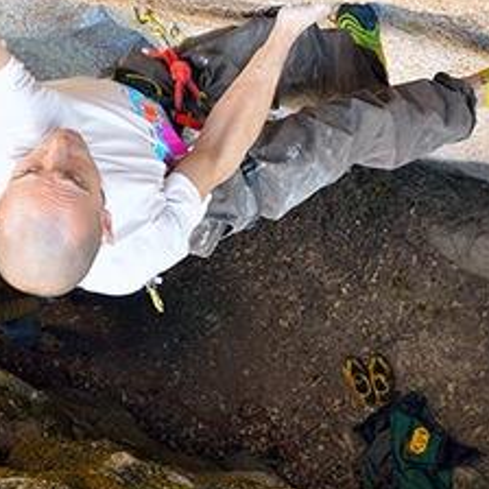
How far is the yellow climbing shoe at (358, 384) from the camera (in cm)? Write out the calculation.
Edge pixels: (353, 356), (363, 405)
Physical size parallel to the image plane ≈ 31.8 cm
Apparent size = √((363 - 353)² + (405 - 356)²) = 50 px
Focal length ≈ 980 px
Distance from the camera = focal length × physical size / apparent size = 980 × 31.8 / 50 = 623.3 cm
